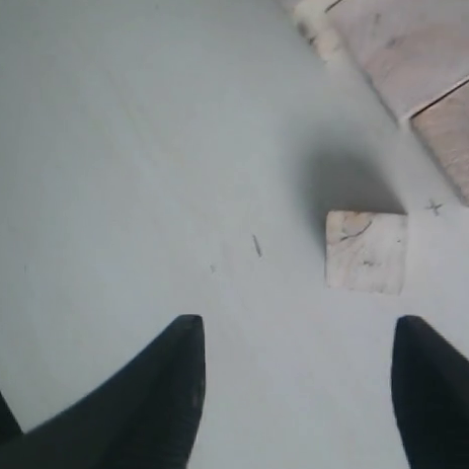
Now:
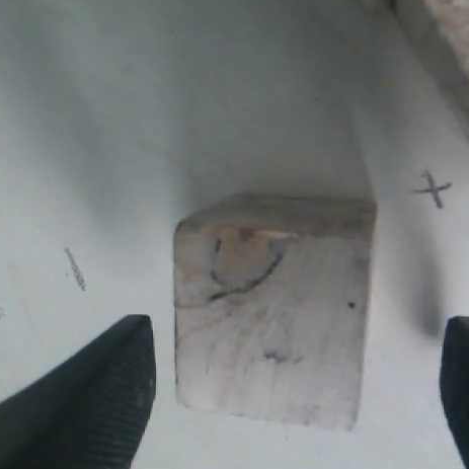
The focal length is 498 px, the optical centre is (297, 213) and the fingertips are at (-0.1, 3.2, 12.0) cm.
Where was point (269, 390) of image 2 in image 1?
[365, 277]
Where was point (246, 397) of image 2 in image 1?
[355, 281]
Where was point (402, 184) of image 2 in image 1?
[420, 205]
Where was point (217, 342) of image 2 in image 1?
[343, 258]
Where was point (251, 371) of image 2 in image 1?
[357, 269]
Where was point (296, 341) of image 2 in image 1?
[377, 257]
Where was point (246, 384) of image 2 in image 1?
[355, 275]
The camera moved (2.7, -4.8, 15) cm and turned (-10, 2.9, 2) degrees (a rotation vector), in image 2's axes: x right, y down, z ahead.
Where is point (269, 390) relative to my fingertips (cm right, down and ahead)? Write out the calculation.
Match in image 1: (365, 277)
Lens distortion: small
Without the rotation = (365, 277) rotated by (10, -2.9, -2) degrees = (340, 188)
Shift in y = 188 - 390 = -202 px
Pixels from centre = 188 - 213 = -25 px
Depth = (focal length × move down - pixels from centre × move ahead) / shift = (498 × (-4.8) - (-25) × 15) / (-202) = (-2390.4 - (-375)) / (-202) = -2015.4 / (-202) = 10.0 cm
Right of the camera = (x - centre x) × depth / focal length = (269 - 297) × 10.0 / 498 = -0.6 cm
Down from the camera = (y - centre y) × depth / focal length = (390 - 213) × 10.0 / 498 = 3.6 cm
From the fingertips = (right, down, depth) - fingertips = (-0.6, 3.6, 10.0) - (-0.1, 3.2, 12.0) = (-0.5, 0.4, -2.0) cm
Would closing now pinch that exact spot? yes
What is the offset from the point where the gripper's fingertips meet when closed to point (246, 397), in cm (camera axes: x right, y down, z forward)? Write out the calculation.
Match in image 1: (355, 281)
Lens distortion: small
Without the rotation = (355, 281) rotated by (10, -2.9, -2) degrees = (330, 192)
Shift in y = 192 - 397 = -205 px
Pixels from centre = 192 - 213 = -21 px
Depth = (focal length × move down - pixels from centre × move ahead) / shift = (498 × (-4.8) - (-21) × 15) / (-205) = (-2390.4 - (-315)) / (-205) = -2075.4 / (-205) = 10.1 cm
Right of the camera = (x - centre x) × depth / focal length = (246 - 297) × 10.1 / 498 = -1.0 cm
Down from the camera = (y - centre y) × depth / focal length = (397 - 213) × 10.1 / 498 = 3.7 cm
From the fingertips = (right, down, depth) - fingertips = (-1.0, 3.7, 10.1) - (-0.1, 3.2, 12.0) = (-0.9, 0.5, -1.9) cm
Would closing now pinch that exact spot? yes
